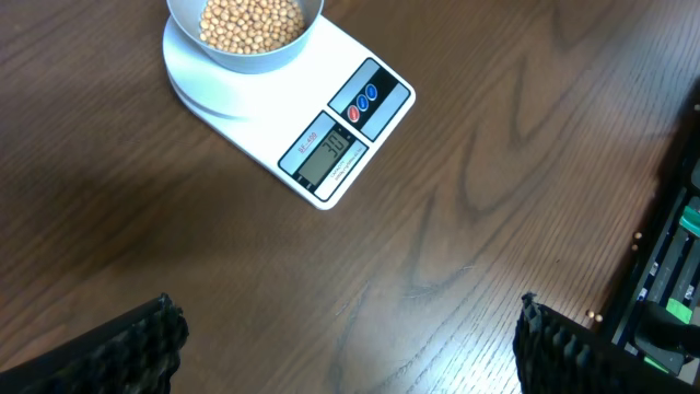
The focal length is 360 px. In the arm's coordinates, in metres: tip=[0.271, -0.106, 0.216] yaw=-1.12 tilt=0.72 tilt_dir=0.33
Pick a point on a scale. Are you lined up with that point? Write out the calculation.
Scale: at (310, 115)
Where the gripper would land if lowered straight down: (322, 299)
Gap right in the picture: about -0.019 m
Gap up in the picture: about 0.161 m
Picture right, in the arm's axes = (cos(yaw), sin(yaw)) = (cos(-1.12), sin(-1.12)) = (0.436, -0.900)
Picture up, in the arm's axes = (-sin(yaw), cos(yaw)) = (0.900, 0.436)
Move = gap right * picture right + gap up * picture up = -0.019 * (0.436, -0.900) + 0.161 * (0.900, 0.436) = (0.137, 0.087) m
New position = tip + move = (0.271, -0.106) + (0.137, 0.087) = (0.408, -0.019) m
Length of the move = sqrt(0.137^2 + 0.087^2) = 0.162 m
Lined up (within 0.02 m)? 0.162 >= 0.02, so no
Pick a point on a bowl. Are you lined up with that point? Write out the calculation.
Bowl: at (258, 64)
Where the gripper would land if lowered straight down: (322, 299)
Gap right in the picture: about -0.059 m
Gap up in the picture: about 0.179 m
Picture right, in the arm's axes = (cos(yaw), sin(yaw)) = (cos(-1.12), sin(-1.12)) = (0.436, -0.900)
Picture up, in the arm's axes = (-sin(yaw), cos(yaw)) = (0.900, 0.436)
Move = gap right * picture right + gap up * picture up = -0.059 * (0.436, -0.900) + 0.179 * (0.900, 0.436) = (0.135, 0.131) m
New position = tip + move = (0.271, -0.106) + (0.135, 0.131) = (0.406, 0.025) m
Length of the move = sqrt(0.135^2 + 0.131^2) = 0.188 m
Lined up (within 0.02 m)? 0.188 >= 0.02, so no
